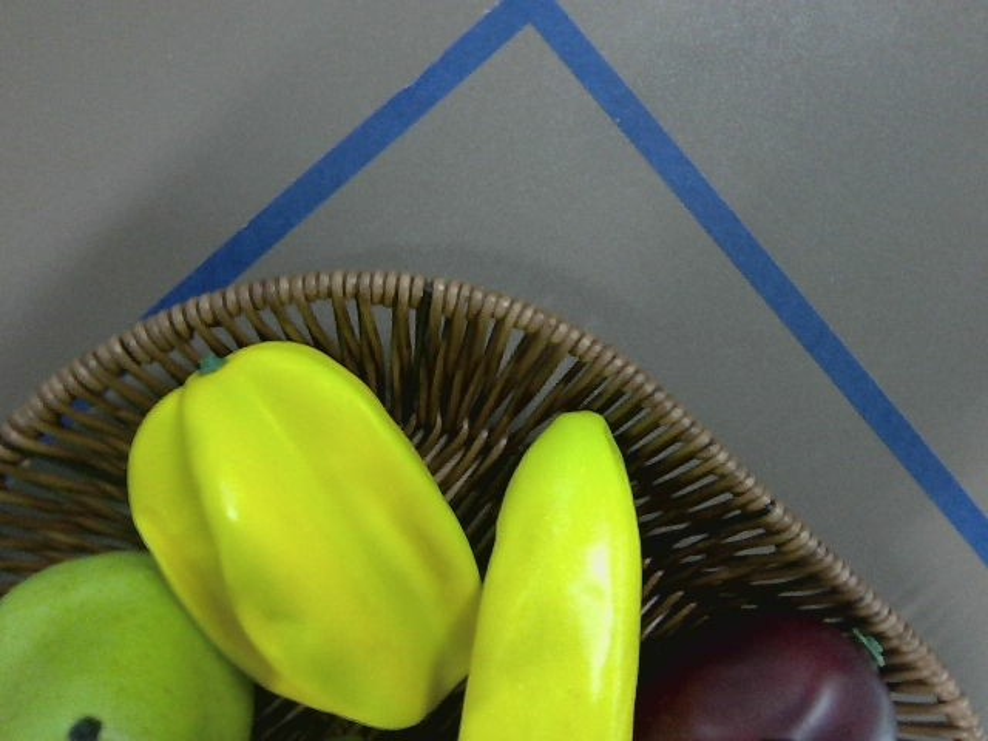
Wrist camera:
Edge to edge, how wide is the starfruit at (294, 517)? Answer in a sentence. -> From the image, the width of the starfruit at (294, 517) is estimated at 6.0 cm.
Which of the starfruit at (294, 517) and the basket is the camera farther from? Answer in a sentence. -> Ranking the starfruit at (294, 517) and the basket by depth, the farther comes out as the basket.
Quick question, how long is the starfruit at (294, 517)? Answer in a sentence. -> The span of the starfruit at (294, 517) along its longest direction is 9.3 cm.
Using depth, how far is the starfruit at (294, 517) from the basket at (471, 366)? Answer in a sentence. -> The segment joining the starfruit at (294, 517) and the basket at (471, 366) has a length of 6.7 cm.
